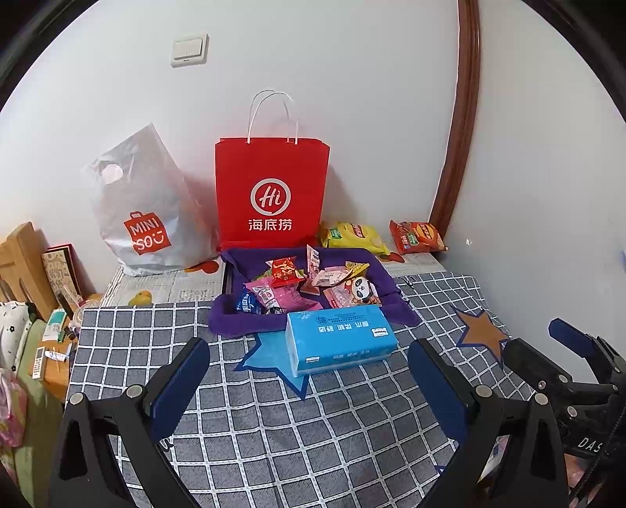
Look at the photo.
1. Could you estimate how far pixel (273, 357) is from the camera?
0.358 m
2. Pixel (262, 213) closer than pixel (258, 351)? True or false?
False
3. what is distance of pixel (184, 276) to the camera
0.484 m
4. distance pixel (293, 306) and pixel (273, 357)
0.089 m
